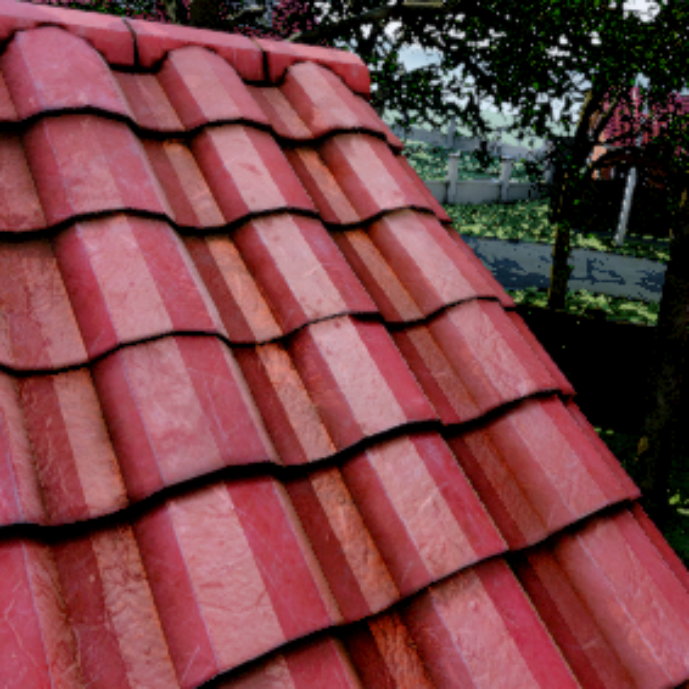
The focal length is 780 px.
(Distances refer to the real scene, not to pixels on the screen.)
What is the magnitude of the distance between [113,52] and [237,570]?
2.18 m

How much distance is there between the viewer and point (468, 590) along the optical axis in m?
2.13

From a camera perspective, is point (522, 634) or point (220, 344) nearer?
point (522, 634)

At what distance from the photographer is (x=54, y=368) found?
2196 mm

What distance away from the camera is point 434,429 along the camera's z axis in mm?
2444

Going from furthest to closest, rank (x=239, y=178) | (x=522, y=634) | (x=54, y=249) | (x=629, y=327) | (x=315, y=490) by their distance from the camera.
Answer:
1. (x=629, y=327)
2. (x=239, y=178)
3. (x=54, y=249)
4. (x=315, y=490)
5. (x=522, y=634)

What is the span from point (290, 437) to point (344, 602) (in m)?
0.46

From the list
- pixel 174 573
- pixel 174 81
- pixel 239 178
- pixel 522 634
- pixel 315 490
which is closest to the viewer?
pixel 174 573

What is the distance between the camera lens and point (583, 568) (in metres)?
2.36

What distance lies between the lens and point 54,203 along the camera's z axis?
2535mm

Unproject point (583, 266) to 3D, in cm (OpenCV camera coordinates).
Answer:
(948, -307, 2975)

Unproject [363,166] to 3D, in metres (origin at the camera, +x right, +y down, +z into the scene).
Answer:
(0.09, -0.75, 3.21)

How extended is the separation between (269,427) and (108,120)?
129cm

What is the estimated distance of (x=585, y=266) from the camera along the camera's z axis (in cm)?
2980

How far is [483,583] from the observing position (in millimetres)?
2153

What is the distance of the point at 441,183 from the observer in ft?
123

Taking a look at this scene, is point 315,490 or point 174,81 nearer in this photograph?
point 315,490

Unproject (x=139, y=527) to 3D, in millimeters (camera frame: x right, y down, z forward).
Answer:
(-443, 393, 2023)

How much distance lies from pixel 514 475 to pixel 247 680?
1.02 meters

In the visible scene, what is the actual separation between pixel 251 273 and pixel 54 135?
2.57 feet

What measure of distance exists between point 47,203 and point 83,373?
640mm

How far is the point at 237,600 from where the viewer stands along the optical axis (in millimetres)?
1904

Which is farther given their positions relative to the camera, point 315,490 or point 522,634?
point 315,490
